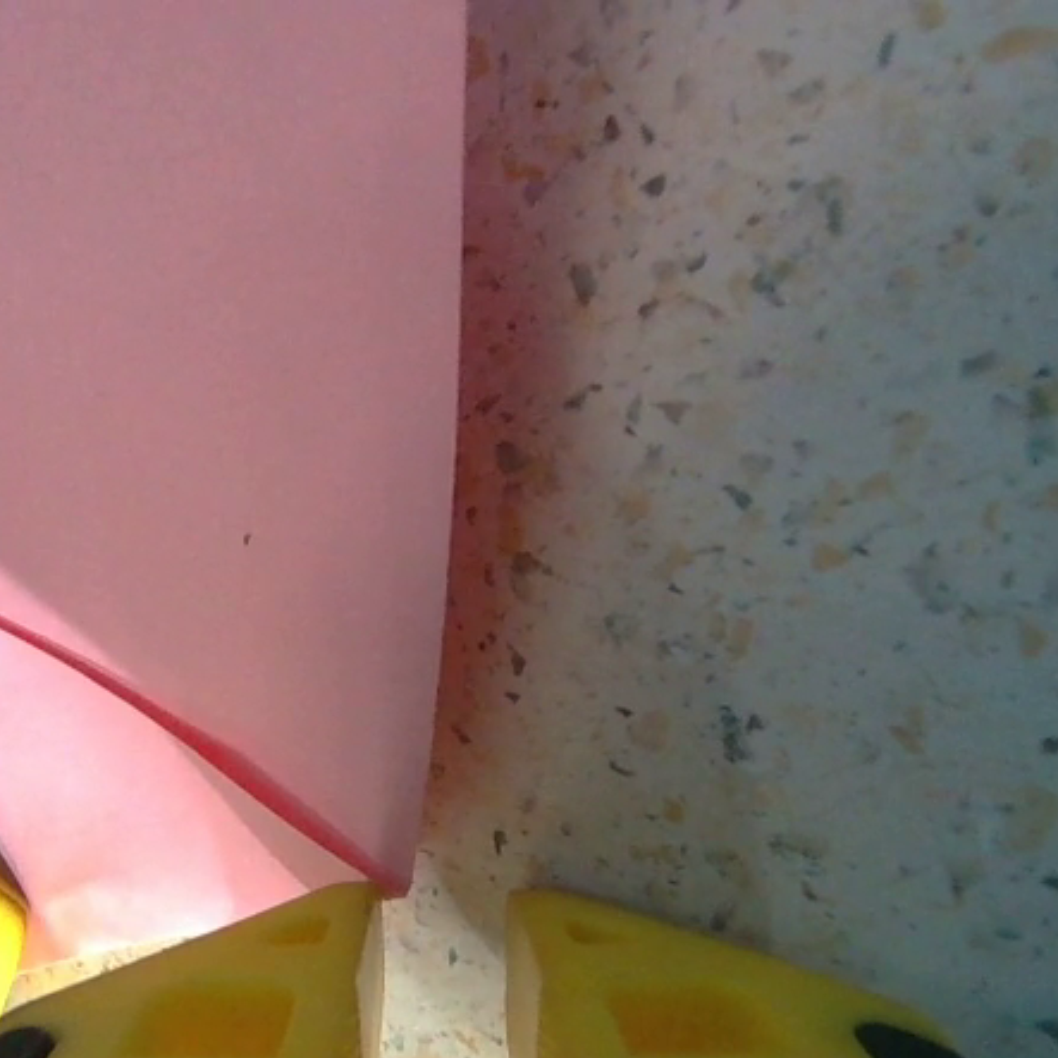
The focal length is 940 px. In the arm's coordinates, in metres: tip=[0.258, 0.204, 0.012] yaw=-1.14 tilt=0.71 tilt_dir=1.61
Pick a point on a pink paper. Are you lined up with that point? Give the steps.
Pink paper: pixel (127, 249)
Where the gripper would land if lowered straight down: (472, 910)
Gap right in the picture: about -0.042 m
Gap up in the picture: about 0.069 m
Picture right, in the arm's axes = (cos(yaw), sin(yaw)) = (cos(-1.14), sin(-1.14)) = (0.418, -0.909)
Picture up, in the arm's axes = (-sin(yaw), cos(yaw)) = (0.909, 0.418)
Move = gap right * picture right + gap up * picture up = -0.042 * (0.418, -0.909) + 0.069 * (0.909, 0.418) = (0.045, 0.067) m
New position = tip + move = (0.258, 0.204) + (0.045, 0.067) = (0.303, 0.271) m
Distance to move = sqrt(0.045^2 + 0.067^2) = 0.081 m
Lined up (within 0.02 m)? 0.081 >= 0.02, so no
